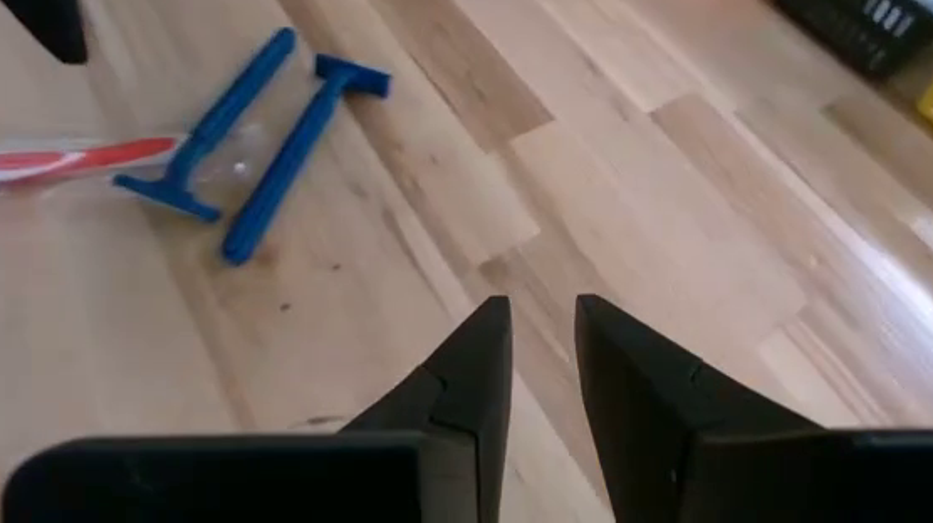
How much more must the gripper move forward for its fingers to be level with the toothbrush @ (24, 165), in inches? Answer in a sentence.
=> Depth-wise, along the approach, the toothbrush @ (24, 165) lies in front of the fingers by 4.6 inches.
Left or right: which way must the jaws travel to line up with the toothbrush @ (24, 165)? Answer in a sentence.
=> From the hand's current position, the toothbrush @ (24, 165) is to the left.
